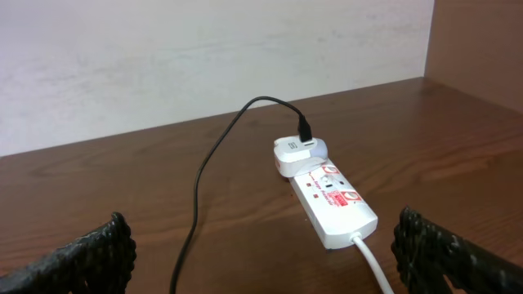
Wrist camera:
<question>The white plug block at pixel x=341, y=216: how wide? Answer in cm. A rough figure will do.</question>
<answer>6 centimetres</answer>
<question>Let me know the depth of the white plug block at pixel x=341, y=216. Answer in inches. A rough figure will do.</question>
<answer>11 inches</answer>
